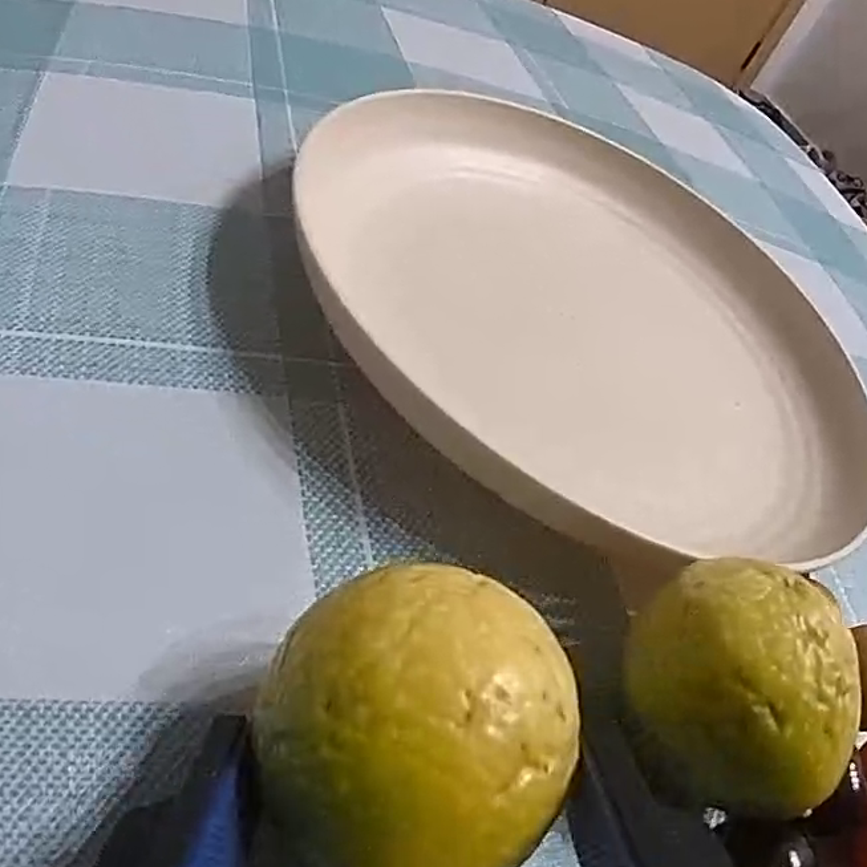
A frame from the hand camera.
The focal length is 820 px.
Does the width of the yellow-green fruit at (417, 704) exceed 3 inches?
no

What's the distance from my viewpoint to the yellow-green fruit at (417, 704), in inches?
around 4.0 inches

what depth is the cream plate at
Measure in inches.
around 9.3 inches

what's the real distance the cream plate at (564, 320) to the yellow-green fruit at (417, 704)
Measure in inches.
around 6.5 inches

